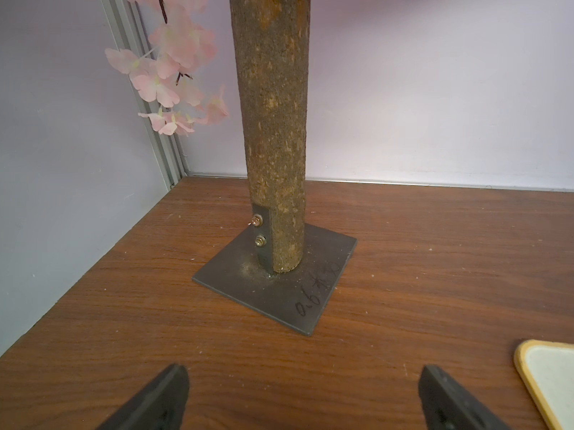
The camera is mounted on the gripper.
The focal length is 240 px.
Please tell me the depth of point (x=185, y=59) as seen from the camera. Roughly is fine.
24 cm

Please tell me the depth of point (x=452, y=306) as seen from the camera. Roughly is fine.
21 cm

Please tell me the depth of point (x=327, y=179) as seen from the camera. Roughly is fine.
44 cm

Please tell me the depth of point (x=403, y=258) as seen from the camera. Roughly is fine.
27 cm

